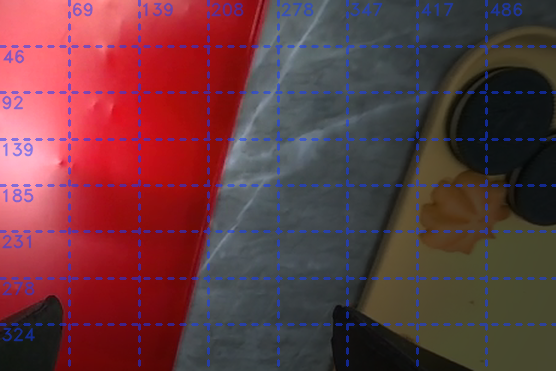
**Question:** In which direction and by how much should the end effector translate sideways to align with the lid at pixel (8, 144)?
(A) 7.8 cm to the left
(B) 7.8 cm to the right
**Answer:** A

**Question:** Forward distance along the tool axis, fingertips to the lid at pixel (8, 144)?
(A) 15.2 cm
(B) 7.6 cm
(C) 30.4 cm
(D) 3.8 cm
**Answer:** B

